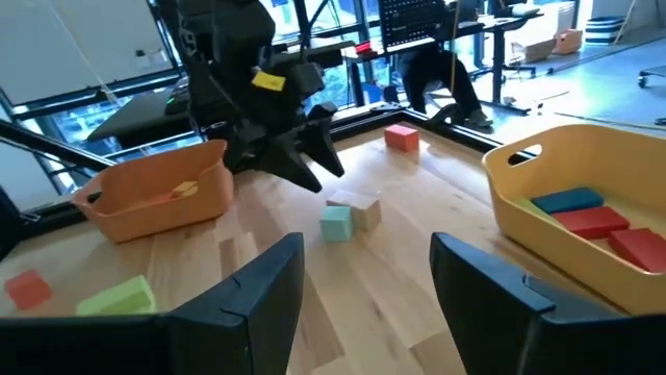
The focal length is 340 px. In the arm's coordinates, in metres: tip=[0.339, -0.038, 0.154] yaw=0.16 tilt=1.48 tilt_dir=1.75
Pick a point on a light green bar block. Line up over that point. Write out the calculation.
Light green bar block: pixel (128, 298)
Where the gripper would land: below the picture
Gap right in the picture ~ -0.244 m
Gap up in the picture ~ 0.156 m
Picture right, in the arm's axes = (cos(yaw), sin(yaw)) = (cos(0.16), sin(0.16)) = (0.987, 0.159)
Picture up, in the arm's axes = (-sin(yaw), cos(yaw)) = (-0.159, 0.987)
Move = gap right * picture right + gap up * picture up = -0.244 * (0.987, 0.159) + 0.156 * (-0.159, 0.987) = (-0.266, 0.115) m
New position = tip + move = (0.339, -0.038) + (-0.266, 0.115) = (0.073, 0.077) m
Distance to move = sqrt((-0.266)**2 + 0.115**2) = 0.290 m
Lined up to begin with (within 0.02 m)? 0.290 >= 0.02, so no
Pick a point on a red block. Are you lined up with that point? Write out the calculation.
Red block: pixel (595, 222)
Where the gripper would land: below the picture
Gap right in the picture ~ 0.206 m
Gap up in the picture ~ 0.179 m
Picture right, in the arm's axes = (cos(yaw), sin(yaw)) = (cos(0.16), sin(0.16)) = (0.987, 0.159)
Picture up, in the arm's axes = (-sin(yaw), cos(yaw)) = (-0.159, 0.987)
Move = gap right * picture right + gap up * picture up = 0.206 * (0.987, 0.159) + 0.179 * (-0.159, 0.987) = (0.175, 0.209) m
New position = tip + move = (0.339, -0.038) + (0.175, 0.209) = (0.514, 0.171) m
Distance to move = sqrt(0.175**2 + 0.209**2) = 0.273 m
Lined up (within 0.02 m)? 0.273 >= 0.02, so no
